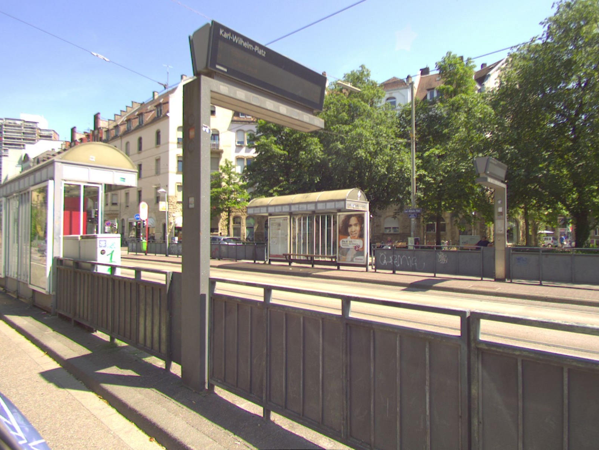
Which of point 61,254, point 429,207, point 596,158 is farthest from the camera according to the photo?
point 429,207

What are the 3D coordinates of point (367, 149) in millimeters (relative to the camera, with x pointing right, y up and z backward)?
(4075, 4403, -22510)

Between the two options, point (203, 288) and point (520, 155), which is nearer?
point (203, 288)

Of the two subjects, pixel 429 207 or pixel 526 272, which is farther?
pixel 429 207

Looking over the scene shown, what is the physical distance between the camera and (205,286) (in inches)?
425

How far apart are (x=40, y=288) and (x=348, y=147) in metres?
18.8

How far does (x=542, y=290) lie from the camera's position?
28.6ft

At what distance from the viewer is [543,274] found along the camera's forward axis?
9.74 metres

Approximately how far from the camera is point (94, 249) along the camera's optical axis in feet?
16.9

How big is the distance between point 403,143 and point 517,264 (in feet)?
45.5

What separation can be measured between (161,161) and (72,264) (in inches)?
1675

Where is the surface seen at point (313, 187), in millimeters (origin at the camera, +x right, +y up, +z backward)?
(1005, 2511, -25951)

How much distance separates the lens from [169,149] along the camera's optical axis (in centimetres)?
4409

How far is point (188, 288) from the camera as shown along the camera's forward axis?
10.3m

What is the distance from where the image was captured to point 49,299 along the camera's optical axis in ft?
20.5

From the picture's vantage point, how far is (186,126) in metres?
3.36

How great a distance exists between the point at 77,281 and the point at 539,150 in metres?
18.2

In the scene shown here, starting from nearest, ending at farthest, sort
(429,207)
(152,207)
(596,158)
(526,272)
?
(526,272) → (596,158) → (429,207) → (152,207)

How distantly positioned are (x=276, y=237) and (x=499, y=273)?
897 centimetres

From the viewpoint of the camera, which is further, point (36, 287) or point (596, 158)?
point (596, 158)

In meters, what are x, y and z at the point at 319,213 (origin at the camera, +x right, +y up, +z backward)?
(0.82, 0.44, -14.99)

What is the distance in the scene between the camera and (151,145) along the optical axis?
47.1 meters

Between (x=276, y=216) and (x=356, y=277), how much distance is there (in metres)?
6.05
